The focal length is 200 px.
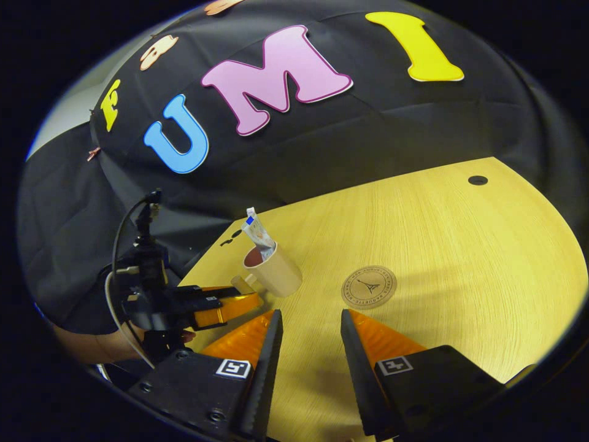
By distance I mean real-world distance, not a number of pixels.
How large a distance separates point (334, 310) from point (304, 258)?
182 mm

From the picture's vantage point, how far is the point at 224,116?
492 mm

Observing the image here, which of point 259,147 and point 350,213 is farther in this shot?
point 259,147

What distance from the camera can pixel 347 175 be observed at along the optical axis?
0.576 m

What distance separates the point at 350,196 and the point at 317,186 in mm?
120

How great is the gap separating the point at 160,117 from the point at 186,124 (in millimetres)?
147

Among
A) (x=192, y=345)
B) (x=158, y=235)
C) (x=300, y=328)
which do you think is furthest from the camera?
(x=158, y=235)

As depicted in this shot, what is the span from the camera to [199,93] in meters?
0.436

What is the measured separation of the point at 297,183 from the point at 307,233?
219 mm

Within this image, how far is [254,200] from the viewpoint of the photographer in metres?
0.750

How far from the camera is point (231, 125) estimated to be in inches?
20.26

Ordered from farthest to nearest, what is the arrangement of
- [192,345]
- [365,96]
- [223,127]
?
[223,127], [365,96], [192,345]

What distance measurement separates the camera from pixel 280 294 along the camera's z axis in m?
0.347

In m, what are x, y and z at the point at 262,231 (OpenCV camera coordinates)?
(-0.053, 0.020, 0.319)

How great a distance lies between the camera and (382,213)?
42.5 centimetres

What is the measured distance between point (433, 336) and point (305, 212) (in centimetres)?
52.8

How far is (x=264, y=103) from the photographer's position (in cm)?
44.5

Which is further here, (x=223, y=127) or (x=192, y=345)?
(x=223, y=127)

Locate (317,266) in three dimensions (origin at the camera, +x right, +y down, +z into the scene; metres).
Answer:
(0.046, 0.104, 0.385)

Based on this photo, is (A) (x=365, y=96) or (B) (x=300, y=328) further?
(A) (x=365, y=96)

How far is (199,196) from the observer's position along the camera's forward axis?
0.779 meters

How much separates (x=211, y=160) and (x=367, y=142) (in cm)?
51.8

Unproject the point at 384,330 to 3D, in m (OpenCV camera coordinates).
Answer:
(0.057, 0.080, 0.098)
